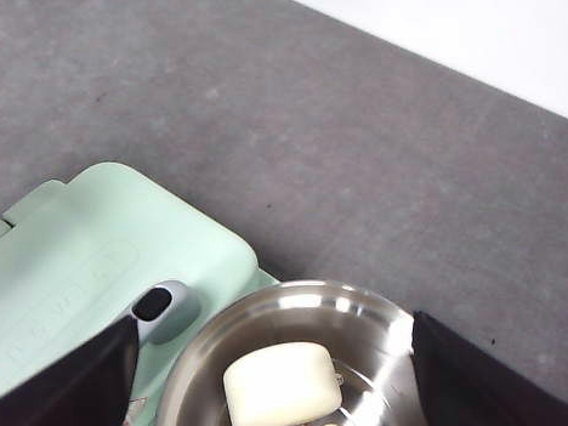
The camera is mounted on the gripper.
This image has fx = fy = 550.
What's the camera's distance to point 186,335 in mm? Reply in plain English. Looking through the camera, point 186,335 is about 343 mm away.
Looking at this photo, would you say point 382,12 is nearer to the camera than point 487,385? nope
As seen in the photo, which lies farther from the camera: point 486,74 or point 73,151? Reply in plain English. When point 486,74 and point 73,151 are compared by camera distance, the farther is point 486,74.
